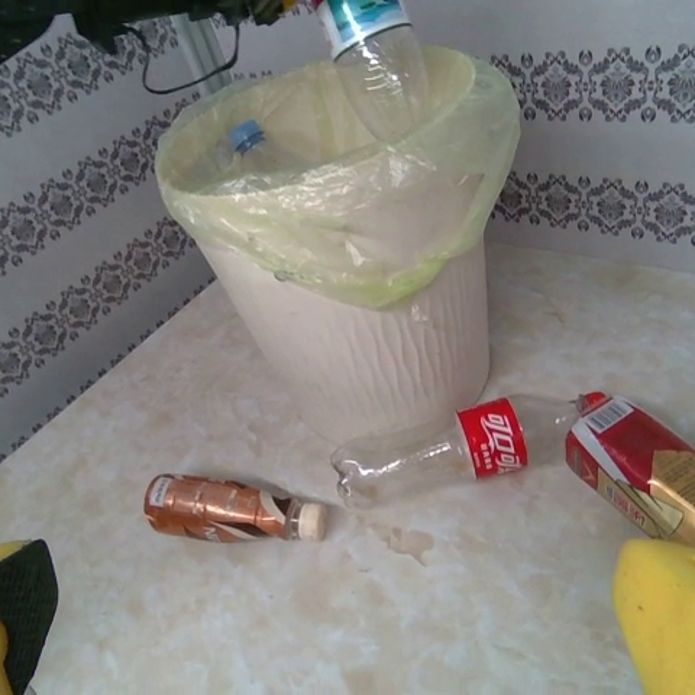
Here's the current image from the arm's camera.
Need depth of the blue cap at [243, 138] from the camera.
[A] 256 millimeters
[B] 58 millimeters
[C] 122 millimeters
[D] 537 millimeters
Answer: D
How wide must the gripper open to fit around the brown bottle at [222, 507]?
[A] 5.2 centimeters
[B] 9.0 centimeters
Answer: A
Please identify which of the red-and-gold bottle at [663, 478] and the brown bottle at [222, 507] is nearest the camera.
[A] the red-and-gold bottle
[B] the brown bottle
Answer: A
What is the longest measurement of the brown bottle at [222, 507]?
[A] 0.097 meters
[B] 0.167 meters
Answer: B
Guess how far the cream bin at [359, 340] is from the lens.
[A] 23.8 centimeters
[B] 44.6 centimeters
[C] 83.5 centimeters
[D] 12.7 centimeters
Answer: B
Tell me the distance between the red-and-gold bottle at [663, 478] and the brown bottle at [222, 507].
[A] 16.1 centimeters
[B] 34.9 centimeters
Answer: B
